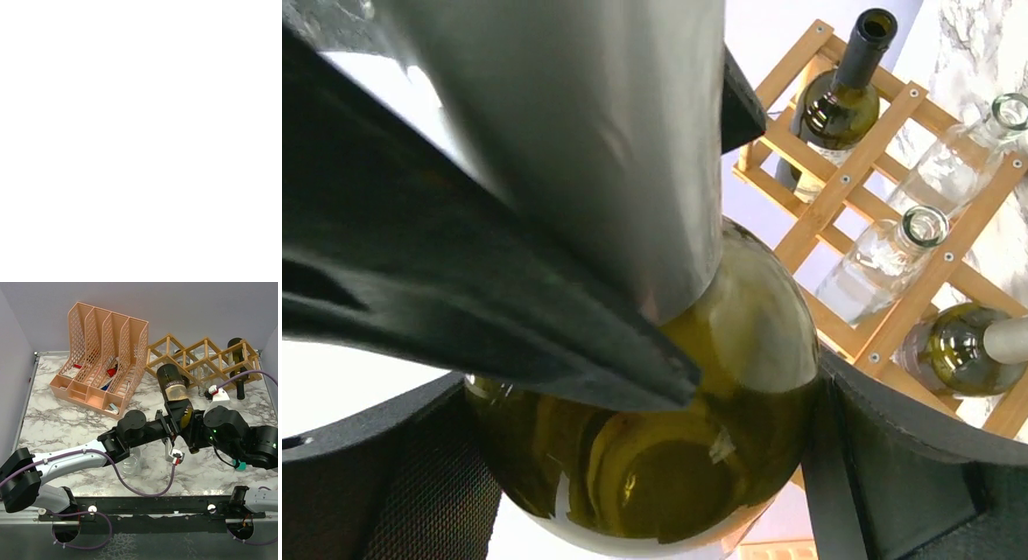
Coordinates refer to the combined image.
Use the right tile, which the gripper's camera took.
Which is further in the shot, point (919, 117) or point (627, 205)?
point (919, 117)

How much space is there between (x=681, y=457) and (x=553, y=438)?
0.022 meters

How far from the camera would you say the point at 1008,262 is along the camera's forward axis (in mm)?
449

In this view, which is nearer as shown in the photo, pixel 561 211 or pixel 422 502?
pixel 561 211

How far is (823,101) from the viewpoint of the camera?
0.440 metres

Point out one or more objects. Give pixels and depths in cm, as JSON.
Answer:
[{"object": "green bottle", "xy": [957, 352], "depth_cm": 36.7}, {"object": "dark bottle", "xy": [839, 98], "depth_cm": 42.1}]

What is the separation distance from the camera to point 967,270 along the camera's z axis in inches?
15.64

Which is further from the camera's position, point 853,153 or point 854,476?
point 853,153

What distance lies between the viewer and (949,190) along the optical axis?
0.407 meters

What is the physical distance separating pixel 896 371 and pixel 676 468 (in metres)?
0.348

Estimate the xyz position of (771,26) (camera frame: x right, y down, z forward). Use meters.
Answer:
(0.154, -0.336, 0.662)

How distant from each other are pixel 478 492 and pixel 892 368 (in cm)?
35.0

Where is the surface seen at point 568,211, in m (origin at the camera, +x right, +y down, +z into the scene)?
(-0.010, -0.008, 0.061)

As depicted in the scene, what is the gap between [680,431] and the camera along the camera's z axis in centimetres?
8.8

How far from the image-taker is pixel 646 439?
87 millimetres

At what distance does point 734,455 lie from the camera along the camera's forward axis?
9.0 cm

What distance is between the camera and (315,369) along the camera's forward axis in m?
0.670

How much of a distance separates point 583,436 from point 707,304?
3.1 centimetres
